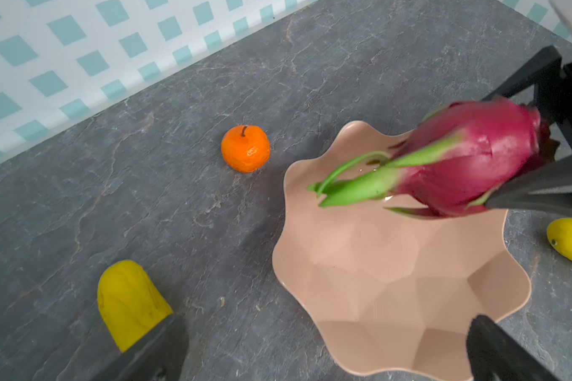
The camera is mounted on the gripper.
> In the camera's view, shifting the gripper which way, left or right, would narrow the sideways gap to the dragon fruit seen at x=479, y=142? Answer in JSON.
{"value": "right"}
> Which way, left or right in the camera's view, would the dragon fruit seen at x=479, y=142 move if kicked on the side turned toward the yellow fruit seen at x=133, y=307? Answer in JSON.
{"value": "right"}
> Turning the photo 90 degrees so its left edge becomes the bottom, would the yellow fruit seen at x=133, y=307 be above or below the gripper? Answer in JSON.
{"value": "below"}
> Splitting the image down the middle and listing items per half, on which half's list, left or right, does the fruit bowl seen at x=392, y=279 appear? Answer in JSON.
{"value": "right"}
